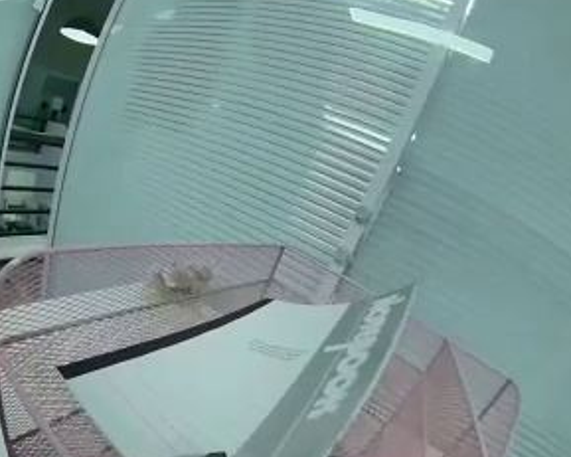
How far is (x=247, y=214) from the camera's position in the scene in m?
0.74

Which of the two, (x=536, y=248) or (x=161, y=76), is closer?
(x=536, y=248)

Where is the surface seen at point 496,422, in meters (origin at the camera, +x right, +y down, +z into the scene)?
(0.222, 0.181, 0.225)

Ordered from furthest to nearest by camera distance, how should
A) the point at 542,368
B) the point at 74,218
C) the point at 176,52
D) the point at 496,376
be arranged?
the point at 74,218 > the point at 176,52 > the point at 542,368 > the point at 496,376

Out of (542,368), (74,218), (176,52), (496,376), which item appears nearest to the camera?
(496,376)

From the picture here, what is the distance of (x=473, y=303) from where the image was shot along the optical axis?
547 millimetres

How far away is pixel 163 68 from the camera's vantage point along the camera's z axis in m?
0.87

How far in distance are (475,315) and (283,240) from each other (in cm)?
44.8

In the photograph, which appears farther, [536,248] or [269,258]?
[536,248]

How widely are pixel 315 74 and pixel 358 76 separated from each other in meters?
0.10

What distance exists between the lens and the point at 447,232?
1.896ft

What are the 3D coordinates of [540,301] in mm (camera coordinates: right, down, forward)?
(520, 115, 495)

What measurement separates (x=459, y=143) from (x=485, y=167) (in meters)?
0.07

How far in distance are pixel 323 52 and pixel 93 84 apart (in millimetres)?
843

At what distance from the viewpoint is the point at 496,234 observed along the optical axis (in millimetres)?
542

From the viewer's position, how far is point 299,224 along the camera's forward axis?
688 millimetres

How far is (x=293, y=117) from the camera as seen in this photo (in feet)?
2.34

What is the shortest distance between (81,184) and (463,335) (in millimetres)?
1250

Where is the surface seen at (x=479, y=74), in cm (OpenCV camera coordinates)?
(39.6, -34.1, 56.9)

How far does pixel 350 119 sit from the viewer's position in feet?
2.18

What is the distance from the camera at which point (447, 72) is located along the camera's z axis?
1.947 feet

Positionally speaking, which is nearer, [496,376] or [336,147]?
[496,376]

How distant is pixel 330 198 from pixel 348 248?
0.384 ft
